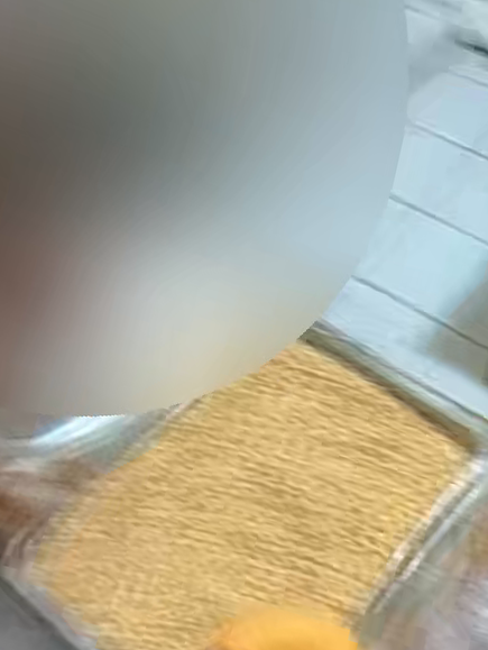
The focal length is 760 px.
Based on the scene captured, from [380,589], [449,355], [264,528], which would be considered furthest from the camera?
[449,355]

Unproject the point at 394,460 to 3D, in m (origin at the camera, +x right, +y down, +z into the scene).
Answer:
(0.143, 0.129, 0.715)

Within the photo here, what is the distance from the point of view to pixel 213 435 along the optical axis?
2.478ft

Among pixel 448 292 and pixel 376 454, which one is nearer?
pixel 376 454

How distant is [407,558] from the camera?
64.0 centimetres

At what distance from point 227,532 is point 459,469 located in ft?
0.732

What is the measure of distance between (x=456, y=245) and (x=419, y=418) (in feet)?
4.876

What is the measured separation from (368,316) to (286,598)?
123.6 cm

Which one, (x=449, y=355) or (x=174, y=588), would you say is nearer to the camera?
(x=174, y=588)

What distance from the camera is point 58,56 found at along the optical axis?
1165mm

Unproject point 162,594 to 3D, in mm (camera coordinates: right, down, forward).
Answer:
(-70, 232, 647)

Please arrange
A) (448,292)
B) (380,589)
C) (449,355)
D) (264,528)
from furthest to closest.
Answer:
1. (448,292)
2. (449,355)
3. (264,528)
4. (380,589)

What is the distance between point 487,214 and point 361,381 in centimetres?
143.3

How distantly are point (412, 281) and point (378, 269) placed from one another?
10.1 cm

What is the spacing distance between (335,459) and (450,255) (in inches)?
60.36

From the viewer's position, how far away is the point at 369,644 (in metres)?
0.606

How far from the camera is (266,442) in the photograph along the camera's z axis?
29.39 inches

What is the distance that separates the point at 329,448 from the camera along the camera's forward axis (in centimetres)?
73.6

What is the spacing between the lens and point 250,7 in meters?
2.328

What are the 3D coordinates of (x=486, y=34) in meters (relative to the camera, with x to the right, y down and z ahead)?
(0.842, -1.005, 2.685)

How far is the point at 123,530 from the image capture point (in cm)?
69.1

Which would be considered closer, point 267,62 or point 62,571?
point 62,571

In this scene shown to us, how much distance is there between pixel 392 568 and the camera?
635mm
